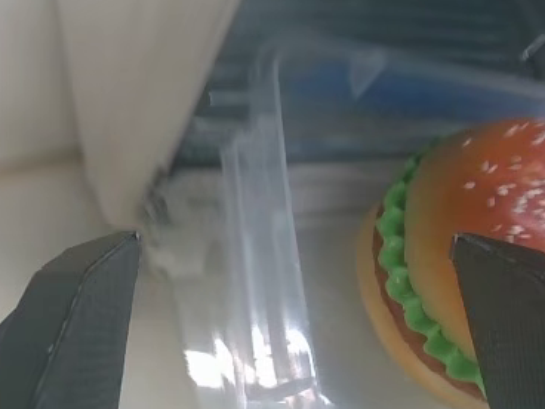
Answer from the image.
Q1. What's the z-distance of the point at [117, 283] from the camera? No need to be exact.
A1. around 9 cm

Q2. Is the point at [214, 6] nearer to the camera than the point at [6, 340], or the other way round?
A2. the point at [6, 340]

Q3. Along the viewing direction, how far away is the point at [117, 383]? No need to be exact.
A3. around 9 cm

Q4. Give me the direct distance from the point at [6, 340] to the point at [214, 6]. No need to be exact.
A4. around 7 cm

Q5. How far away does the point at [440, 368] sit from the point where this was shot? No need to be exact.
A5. around 20 cm

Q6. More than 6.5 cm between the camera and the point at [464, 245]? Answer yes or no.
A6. yes

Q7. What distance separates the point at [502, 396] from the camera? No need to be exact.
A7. around 9 cm

